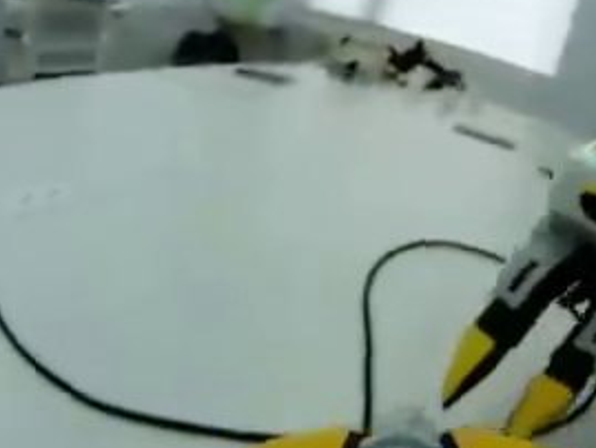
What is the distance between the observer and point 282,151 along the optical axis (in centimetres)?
76.6

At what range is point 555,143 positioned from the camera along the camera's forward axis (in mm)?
1382

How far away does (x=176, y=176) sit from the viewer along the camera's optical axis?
610mm

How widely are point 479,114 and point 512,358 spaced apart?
128.1cm

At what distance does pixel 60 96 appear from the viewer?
869 mm

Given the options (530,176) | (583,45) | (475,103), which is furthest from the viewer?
(583,45)

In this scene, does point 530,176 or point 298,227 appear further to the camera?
point 530,176

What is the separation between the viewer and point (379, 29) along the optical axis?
2.471 meters

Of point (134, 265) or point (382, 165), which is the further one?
point (382, 165)

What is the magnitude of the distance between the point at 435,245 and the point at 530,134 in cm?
107.4

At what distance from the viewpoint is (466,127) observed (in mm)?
1192

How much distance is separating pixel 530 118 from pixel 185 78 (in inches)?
52.54

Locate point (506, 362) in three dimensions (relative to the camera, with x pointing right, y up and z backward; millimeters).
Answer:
(177, -123, -368)

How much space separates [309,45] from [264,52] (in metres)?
0.252

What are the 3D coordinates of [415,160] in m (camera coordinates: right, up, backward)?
(0.220, 0.120, -0.863)

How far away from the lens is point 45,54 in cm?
243.4

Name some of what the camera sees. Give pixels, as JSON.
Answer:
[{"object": "cable", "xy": [127, 413]}]

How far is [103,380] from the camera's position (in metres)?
0.292
